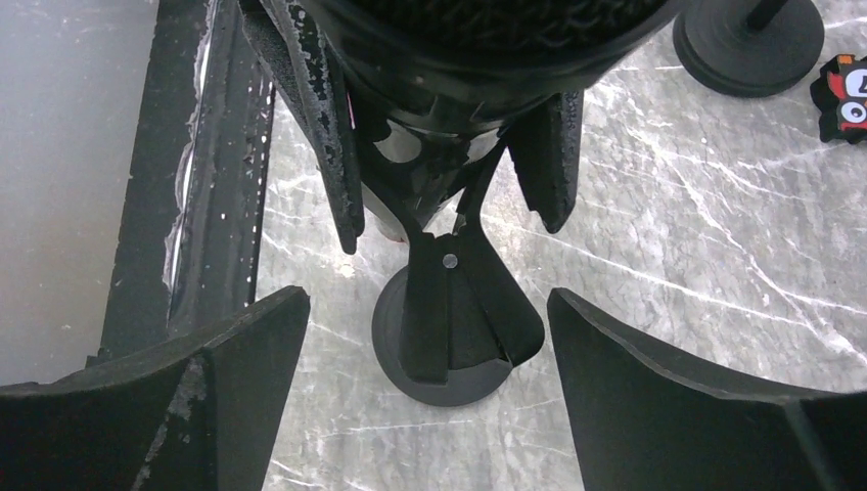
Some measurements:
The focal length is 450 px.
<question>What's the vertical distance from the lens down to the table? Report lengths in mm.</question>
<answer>337 mm</answer>
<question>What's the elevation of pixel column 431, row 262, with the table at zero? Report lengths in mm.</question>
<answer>197 mm</answer>
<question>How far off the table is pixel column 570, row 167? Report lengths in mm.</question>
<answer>254 mm</answer>
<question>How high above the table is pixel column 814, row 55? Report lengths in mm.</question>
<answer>15 mm</answer>
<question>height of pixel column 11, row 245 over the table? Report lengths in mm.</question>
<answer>0 mm</answer>
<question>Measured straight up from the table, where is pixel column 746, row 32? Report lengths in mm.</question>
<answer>18 mm</answer>
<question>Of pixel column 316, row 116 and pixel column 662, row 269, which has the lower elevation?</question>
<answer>pixel column 662, row 269</answer>
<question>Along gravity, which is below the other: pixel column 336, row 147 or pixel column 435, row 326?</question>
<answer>pixel column 435, row 326</answer>
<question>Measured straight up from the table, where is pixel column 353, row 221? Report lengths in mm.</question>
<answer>255 mm</answer>
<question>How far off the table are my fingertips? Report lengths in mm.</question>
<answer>188 mm</answer>
